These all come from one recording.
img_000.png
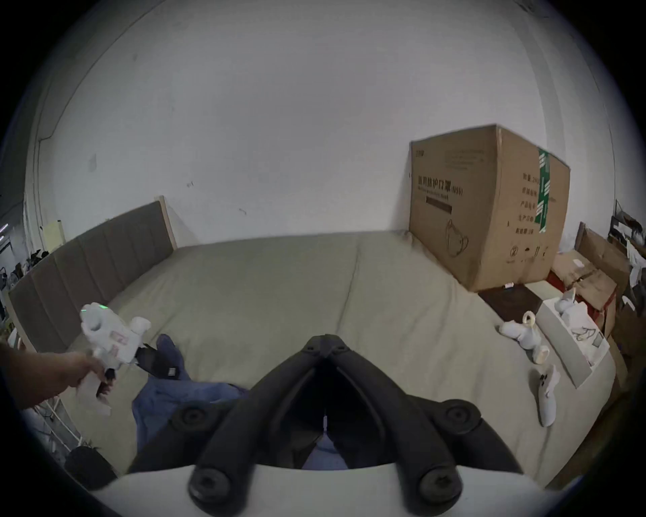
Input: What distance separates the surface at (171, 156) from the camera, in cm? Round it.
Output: 83
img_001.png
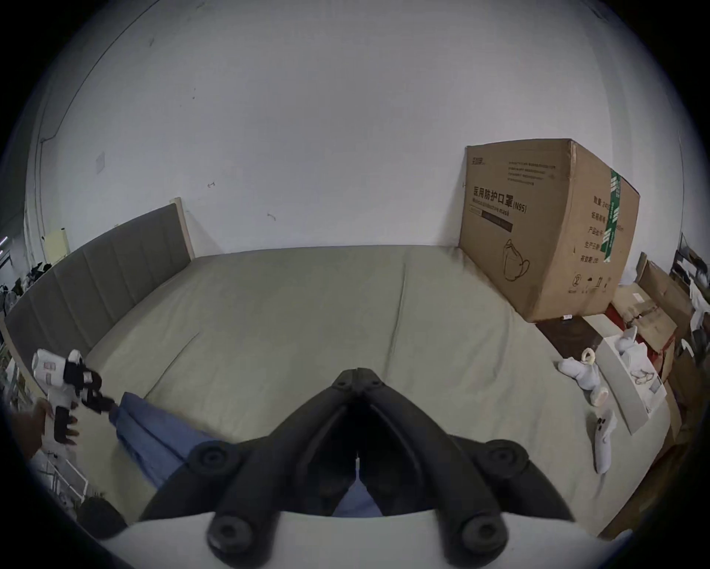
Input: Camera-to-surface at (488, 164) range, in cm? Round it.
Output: 61
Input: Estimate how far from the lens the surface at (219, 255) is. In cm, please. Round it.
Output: 100
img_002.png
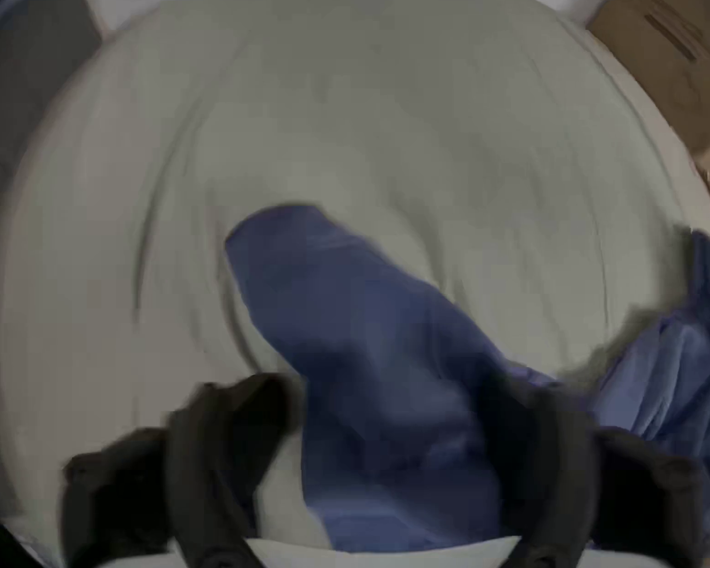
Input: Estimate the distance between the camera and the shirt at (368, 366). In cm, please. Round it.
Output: 9
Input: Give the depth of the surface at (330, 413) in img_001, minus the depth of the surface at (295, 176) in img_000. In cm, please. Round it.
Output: -84
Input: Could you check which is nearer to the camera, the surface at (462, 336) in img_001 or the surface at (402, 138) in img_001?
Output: surface at (462, 336) in img_001
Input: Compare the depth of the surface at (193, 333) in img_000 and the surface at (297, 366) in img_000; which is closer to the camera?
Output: surface at (297, 366) in img_000
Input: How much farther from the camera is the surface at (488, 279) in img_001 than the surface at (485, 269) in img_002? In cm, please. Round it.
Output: 57
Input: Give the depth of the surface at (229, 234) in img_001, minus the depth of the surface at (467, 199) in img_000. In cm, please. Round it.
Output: 52
